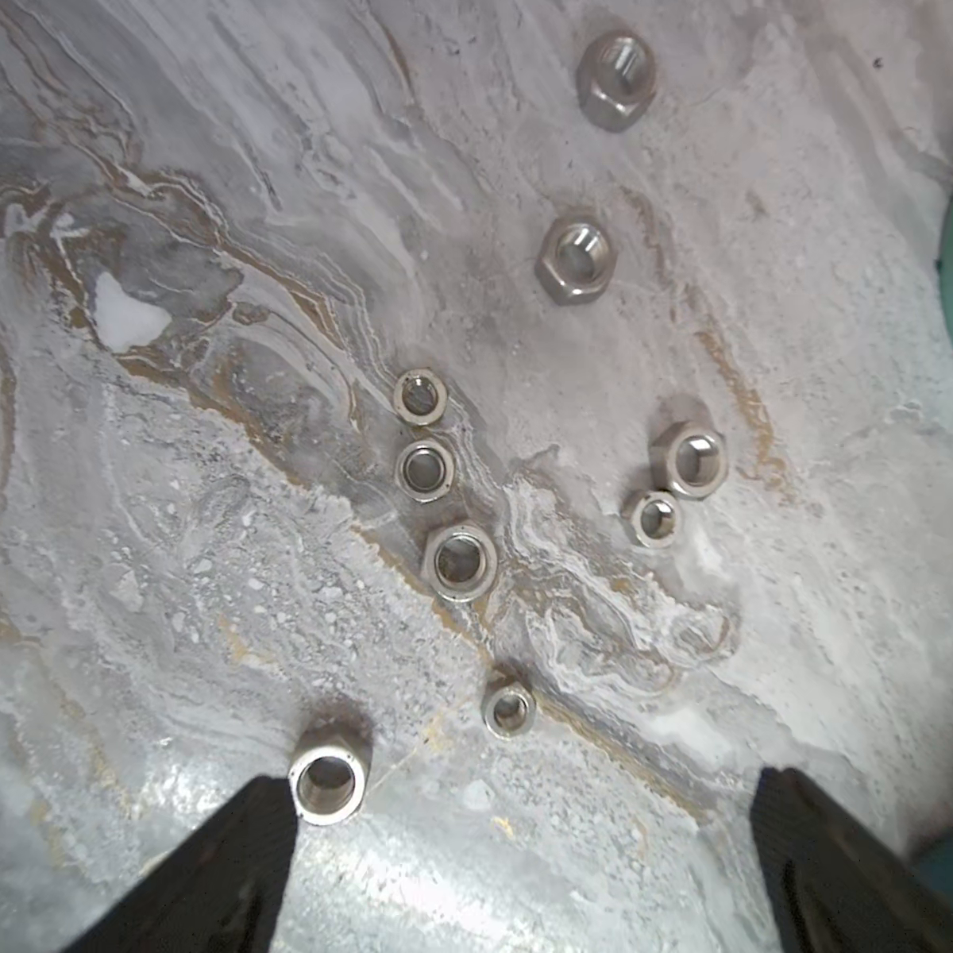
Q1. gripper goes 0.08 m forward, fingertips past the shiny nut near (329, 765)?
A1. Yes

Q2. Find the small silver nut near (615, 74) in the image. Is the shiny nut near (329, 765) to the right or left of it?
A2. left

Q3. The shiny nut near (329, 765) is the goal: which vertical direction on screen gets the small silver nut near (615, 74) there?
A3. down

